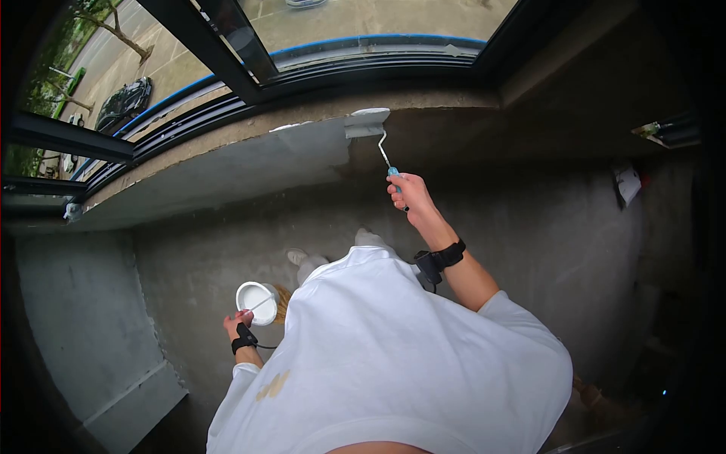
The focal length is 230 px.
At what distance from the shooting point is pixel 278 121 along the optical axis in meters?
0.555

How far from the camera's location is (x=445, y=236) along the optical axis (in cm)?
41.6

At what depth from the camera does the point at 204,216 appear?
5.643 ft

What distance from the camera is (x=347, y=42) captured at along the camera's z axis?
562 mm

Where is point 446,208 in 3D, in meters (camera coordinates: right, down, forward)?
(0.752, -0.069, 1.826)

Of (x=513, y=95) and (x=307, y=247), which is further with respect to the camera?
(x=307, y=247)

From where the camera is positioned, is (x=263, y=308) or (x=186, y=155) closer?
(x=186, y=155)

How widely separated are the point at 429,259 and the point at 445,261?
0.031m

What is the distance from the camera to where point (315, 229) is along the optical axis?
1.705 metres

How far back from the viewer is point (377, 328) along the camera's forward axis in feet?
0.909

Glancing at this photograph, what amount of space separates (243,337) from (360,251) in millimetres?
406

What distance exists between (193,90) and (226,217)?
4.384ft

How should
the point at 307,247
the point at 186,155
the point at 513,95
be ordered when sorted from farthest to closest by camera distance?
the point at 307,247 > the point at 186,155 > the point at 513,95

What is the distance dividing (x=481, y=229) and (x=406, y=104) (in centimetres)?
157.5

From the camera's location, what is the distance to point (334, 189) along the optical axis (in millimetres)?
1729

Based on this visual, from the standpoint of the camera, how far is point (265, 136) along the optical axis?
1.891 feet

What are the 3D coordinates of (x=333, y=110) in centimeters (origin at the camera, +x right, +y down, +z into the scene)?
(-5.8, -27.3, 55.2)

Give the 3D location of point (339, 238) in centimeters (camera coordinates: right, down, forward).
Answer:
(-11.6, 15.6, 167.2)

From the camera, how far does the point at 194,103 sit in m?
0.563

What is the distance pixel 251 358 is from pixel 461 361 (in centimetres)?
50.6

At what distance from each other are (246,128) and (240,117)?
38mm

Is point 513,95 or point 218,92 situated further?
point 218,92

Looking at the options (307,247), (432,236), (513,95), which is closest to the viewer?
(432,236)
